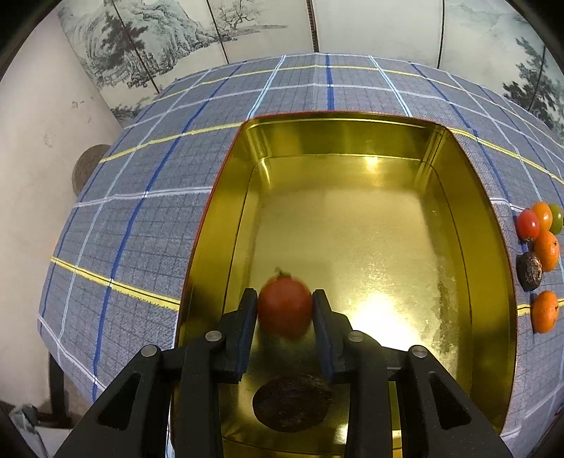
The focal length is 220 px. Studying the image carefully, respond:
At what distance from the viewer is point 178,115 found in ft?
0.982

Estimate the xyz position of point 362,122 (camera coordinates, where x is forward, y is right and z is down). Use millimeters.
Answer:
(147, 64, -93)

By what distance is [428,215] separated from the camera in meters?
0.144

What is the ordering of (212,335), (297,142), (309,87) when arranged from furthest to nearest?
(309,87)
(297,142)
(212,335)

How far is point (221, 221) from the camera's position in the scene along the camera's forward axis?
0.132 metres

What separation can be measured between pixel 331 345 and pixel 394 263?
0.284 ft

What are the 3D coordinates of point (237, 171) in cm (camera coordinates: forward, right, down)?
(14.9, -3.3, -4.8)

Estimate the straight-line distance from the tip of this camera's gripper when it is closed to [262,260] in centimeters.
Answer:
3.1

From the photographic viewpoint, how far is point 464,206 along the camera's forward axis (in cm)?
11.8

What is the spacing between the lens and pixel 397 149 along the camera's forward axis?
164mm

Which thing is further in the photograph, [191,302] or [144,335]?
[144,335]

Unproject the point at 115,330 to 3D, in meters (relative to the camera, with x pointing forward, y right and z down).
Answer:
(0.140, -0.152, 0.084)

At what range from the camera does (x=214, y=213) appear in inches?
4.80

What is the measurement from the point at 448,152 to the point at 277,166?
0.152 meters

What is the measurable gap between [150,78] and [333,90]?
124.1cm

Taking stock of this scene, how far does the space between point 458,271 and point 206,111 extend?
0.373m

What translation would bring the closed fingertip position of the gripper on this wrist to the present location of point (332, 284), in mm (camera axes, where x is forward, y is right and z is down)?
(4, 32, -6)

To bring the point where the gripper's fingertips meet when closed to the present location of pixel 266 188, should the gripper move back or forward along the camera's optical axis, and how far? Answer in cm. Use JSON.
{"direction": "forward", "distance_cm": 4.8}

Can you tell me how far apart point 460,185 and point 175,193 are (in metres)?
0.258

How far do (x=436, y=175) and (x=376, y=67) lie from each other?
12.57 inches

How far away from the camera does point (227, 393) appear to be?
0.110 meters

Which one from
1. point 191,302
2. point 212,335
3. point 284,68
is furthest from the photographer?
point 284,68

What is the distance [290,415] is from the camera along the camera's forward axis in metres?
0.079

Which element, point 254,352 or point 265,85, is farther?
point 265,85

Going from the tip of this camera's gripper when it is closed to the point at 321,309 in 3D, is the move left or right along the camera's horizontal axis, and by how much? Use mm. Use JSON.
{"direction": "right", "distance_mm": 18}

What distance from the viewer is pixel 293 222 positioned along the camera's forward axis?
15.9 centimetres

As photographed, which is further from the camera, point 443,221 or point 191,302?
point 443,221
